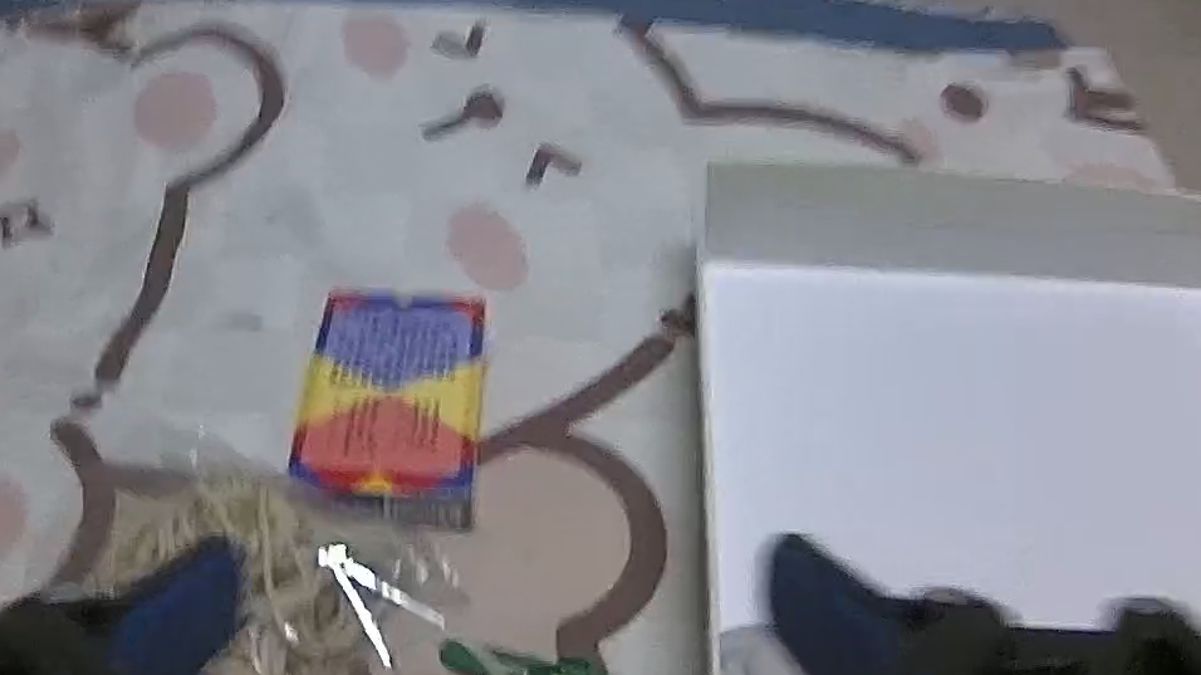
- Suppose the picture is rotated 270 degrees clockwise. Is the white box near x=996, y=425 then in the top or bottom half?
= top
- Where would you grab the packet near x=396, y=406, its right or left side, to pull it out toward the nearest side edge of the image?
= left
